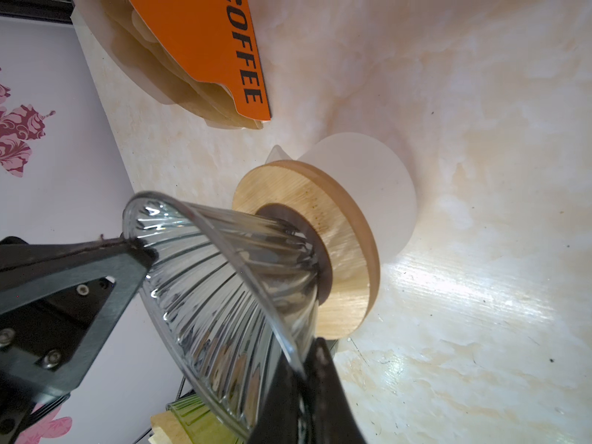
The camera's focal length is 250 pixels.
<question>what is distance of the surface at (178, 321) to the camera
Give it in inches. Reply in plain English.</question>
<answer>6 in.</answer>
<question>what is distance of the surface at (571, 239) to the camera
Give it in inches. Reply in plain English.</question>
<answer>5 in.</answer>
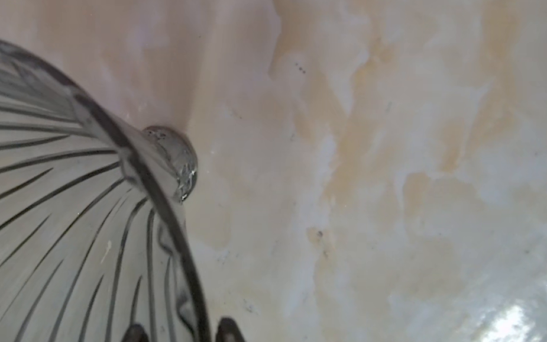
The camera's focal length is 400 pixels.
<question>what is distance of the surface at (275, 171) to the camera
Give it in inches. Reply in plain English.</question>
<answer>6 in.</answer>
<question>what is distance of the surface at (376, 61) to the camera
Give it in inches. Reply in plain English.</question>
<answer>5 in.</answer>
